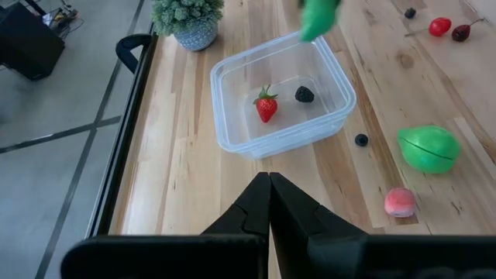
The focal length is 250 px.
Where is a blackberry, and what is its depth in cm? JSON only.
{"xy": [304, 94], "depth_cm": 35.9}
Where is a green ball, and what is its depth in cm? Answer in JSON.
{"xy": [428, 149], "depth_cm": 24.2}
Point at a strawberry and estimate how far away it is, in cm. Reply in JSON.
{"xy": [266, 105], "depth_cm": 35.9}
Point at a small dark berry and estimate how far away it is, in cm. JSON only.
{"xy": [362, 139], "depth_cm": 30.9}
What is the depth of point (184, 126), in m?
0.430
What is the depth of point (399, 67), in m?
0.348
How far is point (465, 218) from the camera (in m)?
0.237
